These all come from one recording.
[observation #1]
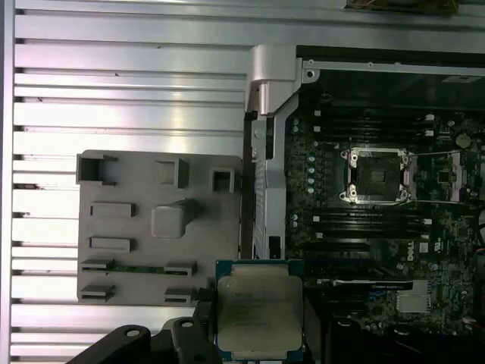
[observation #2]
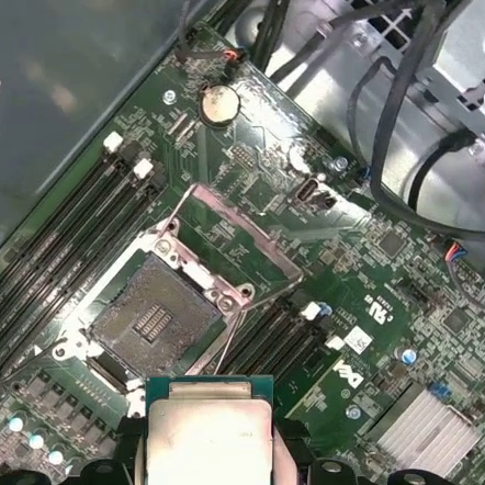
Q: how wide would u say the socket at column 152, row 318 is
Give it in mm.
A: Best guess: 48 millimetres.
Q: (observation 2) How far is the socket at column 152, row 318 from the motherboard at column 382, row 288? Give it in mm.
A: Around 132 millimetres.
